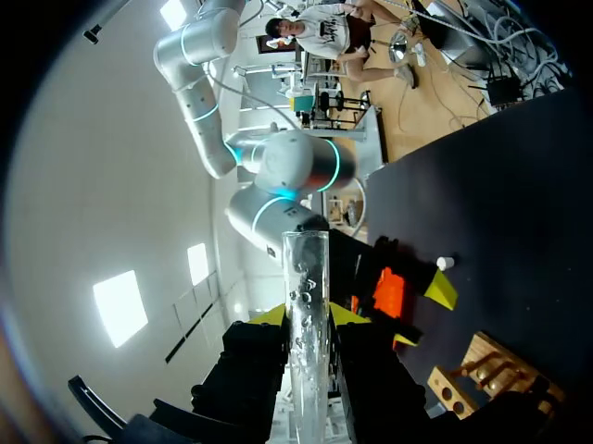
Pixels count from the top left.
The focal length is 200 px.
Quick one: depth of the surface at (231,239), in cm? 449.3
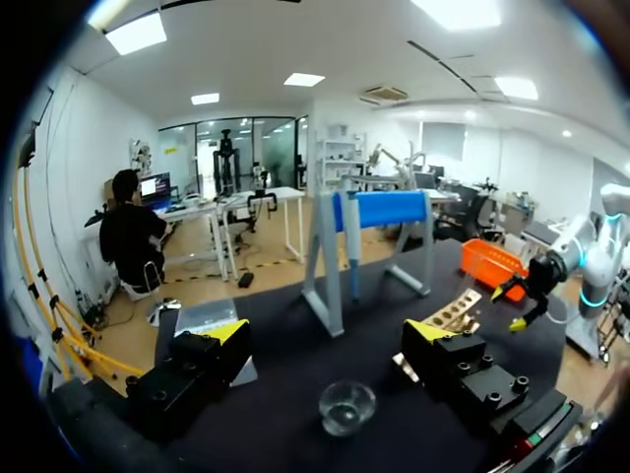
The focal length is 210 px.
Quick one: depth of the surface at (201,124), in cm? 408.2
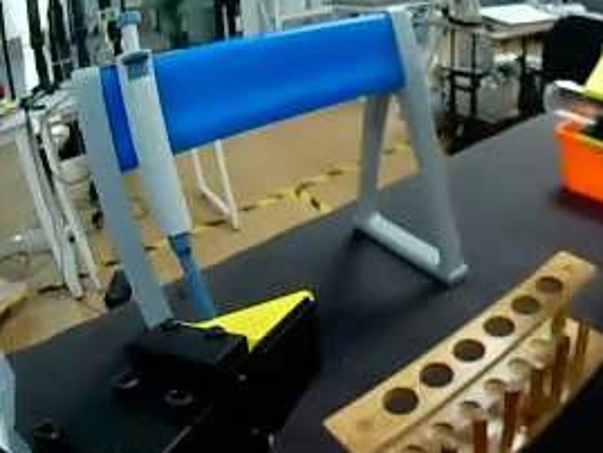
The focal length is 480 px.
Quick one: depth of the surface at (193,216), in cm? 232.4
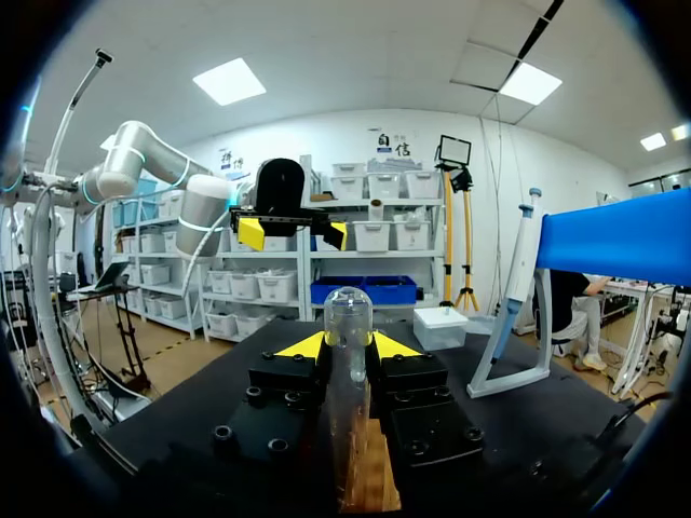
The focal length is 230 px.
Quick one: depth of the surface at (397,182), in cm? 180.9
